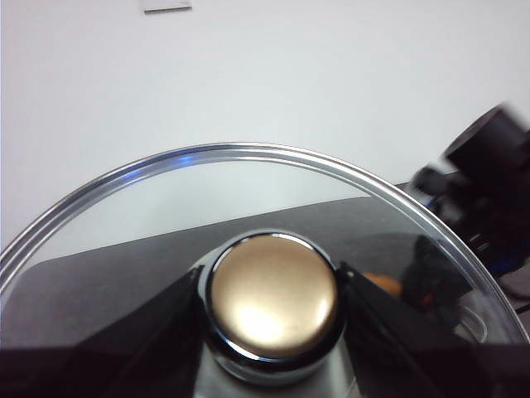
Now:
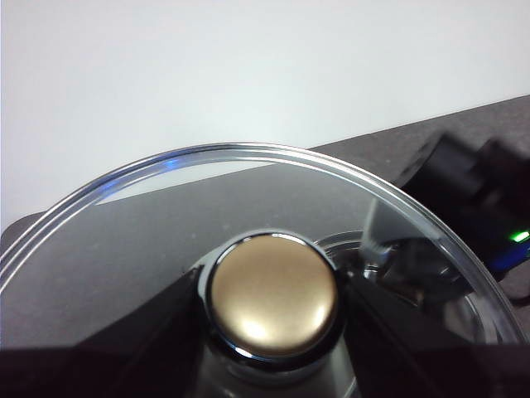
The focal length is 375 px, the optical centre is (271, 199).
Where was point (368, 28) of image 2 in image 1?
[366, 88]
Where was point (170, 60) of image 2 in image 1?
[183, 111]
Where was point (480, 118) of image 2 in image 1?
hidden
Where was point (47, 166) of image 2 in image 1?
hidden
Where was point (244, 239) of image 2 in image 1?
moved
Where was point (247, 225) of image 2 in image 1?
hidden
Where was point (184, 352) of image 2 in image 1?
on the gripper
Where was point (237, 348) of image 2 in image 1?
moved
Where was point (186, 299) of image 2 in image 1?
on the gripper
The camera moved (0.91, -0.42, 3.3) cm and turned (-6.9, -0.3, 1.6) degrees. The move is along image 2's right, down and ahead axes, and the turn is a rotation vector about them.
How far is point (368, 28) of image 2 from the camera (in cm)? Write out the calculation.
In image 1: (366, 88)
Lens distortion: small
Without the rotation = (366, 88) rotated by (6.9, 0.3, -1.6) degrees = (369, 34)
Disparity in y = 34 - 28 = 6 px, too small to triangulate
Estimated depth ≈ 77.5 cm
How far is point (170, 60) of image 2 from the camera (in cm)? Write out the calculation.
In image 1: (183, 111)
Lens distortion: small
Without the rotation = (183, 111) rotated by (6.9, 0.3, -1.6) degrees = (179, 64)
Disparity in x = 179 - 170 = 9 px, too small to triangulate
Estimated depth ≈ 70.7 cm
